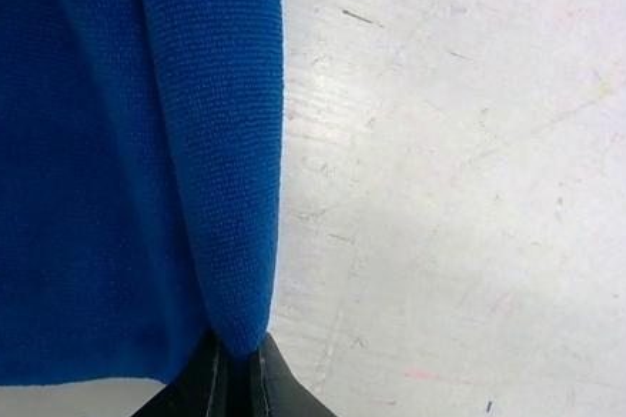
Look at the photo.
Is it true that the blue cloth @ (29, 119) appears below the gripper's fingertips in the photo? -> no
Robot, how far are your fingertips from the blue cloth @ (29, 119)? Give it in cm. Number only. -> 7.8
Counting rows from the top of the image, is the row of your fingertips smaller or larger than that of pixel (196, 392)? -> smaller
